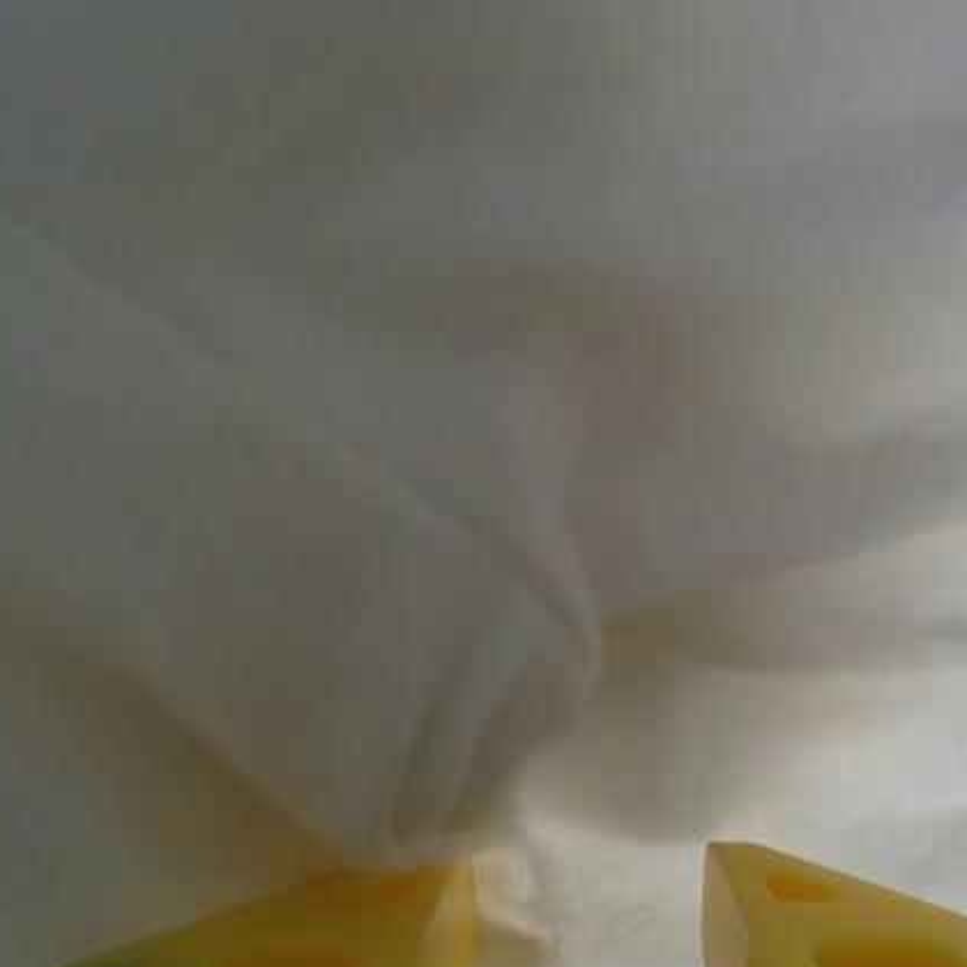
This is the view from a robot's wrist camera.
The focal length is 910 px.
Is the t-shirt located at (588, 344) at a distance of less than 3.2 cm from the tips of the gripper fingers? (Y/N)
N.
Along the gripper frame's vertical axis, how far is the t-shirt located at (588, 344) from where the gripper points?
5.5 cm up.
